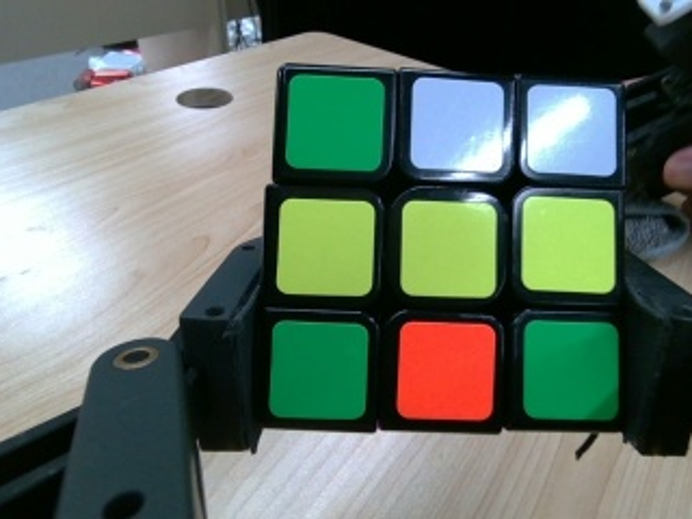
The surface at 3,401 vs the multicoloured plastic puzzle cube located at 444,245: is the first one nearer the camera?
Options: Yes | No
No
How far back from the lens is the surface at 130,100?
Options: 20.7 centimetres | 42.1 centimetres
42.1 centimetres
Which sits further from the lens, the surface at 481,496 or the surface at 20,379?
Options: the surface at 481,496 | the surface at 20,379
the surface at 20,379
